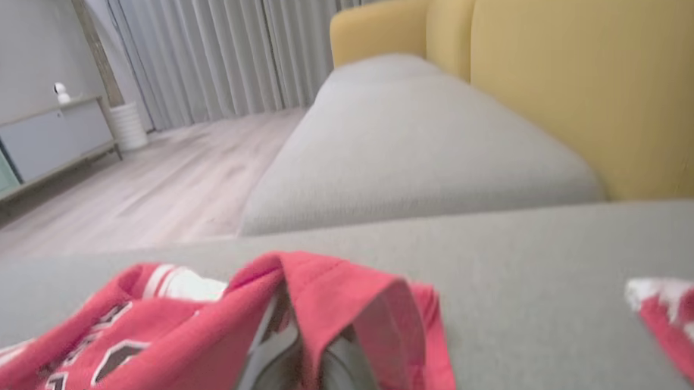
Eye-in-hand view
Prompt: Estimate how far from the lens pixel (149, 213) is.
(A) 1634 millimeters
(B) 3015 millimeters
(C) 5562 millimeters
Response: A

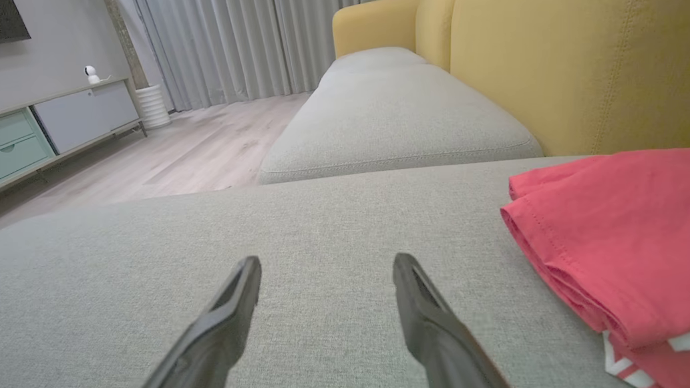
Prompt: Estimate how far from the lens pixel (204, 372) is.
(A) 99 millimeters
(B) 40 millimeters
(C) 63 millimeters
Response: C

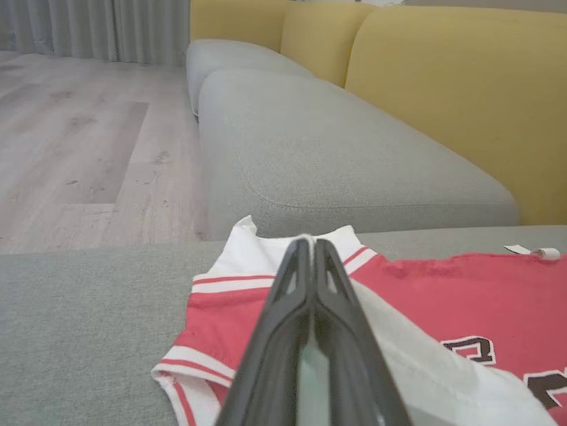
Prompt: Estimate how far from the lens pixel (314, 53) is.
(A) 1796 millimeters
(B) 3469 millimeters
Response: A

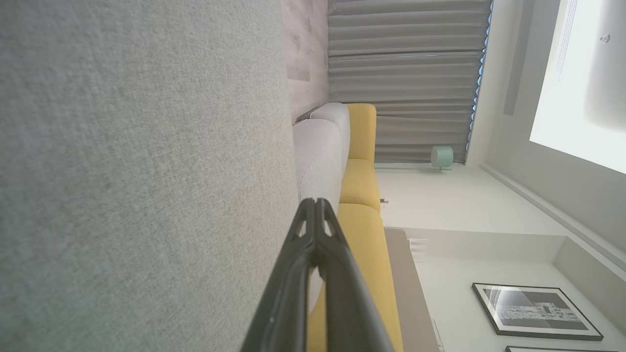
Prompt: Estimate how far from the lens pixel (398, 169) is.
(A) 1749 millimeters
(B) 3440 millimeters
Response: B

